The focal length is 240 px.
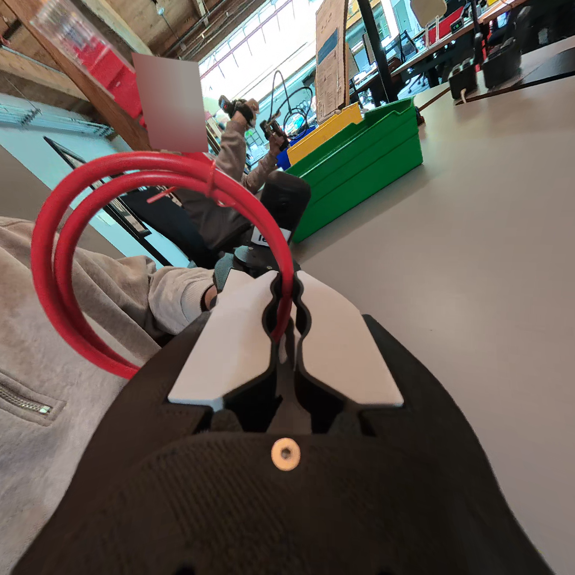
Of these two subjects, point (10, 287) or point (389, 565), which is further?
point (10, 287)

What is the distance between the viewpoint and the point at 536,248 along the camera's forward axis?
18.9 cm

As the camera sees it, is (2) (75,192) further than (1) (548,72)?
No

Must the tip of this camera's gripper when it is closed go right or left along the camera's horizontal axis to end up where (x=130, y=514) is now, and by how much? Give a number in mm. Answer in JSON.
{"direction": "left", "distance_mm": 27}

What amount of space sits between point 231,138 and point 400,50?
15.552 feet

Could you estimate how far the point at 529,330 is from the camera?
152mm

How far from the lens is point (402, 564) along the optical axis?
3.8 centimetres

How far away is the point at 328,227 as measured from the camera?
1.492 ft

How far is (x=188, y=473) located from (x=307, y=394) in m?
0.037

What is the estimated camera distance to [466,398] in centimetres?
14.5

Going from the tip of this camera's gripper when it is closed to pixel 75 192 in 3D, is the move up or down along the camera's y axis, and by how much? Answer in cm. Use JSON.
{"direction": "up", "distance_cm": 2.8}

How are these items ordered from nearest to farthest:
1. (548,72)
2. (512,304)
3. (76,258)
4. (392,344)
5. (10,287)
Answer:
(392,344) → (512,304) → (10,287) → (76,258) → (548,72)

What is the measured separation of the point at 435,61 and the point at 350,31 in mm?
3821

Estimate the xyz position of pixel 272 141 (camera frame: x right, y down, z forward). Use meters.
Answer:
(-0.069, -0.663, 1.098)

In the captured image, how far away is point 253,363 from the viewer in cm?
7.5

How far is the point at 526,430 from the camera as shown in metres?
0.121

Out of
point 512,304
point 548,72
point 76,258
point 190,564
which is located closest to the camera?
point 190,564

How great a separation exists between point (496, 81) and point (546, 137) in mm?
341

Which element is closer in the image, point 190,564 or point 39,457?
point 190,564

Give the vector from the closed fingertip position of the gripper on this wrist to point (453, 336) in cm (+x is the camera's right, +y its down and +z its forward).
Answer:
(12.1, 4.3, 3.0)

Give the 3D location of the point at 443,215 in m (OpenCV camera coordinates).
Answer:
(0.183, -0.084, 0.283)

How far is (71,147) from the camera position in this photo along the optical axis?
160.60 inches

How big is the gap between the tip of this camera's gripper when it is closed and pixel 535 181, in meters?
0.284

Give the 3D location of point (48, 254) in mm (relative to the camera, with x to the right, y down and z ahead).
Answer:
(-95, -13, 96)

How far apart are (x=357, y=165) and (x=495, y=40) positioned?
2.365m

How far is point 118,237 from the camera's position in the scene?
396.3 centimetres

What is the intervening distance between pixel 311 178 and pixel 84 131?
6291mm
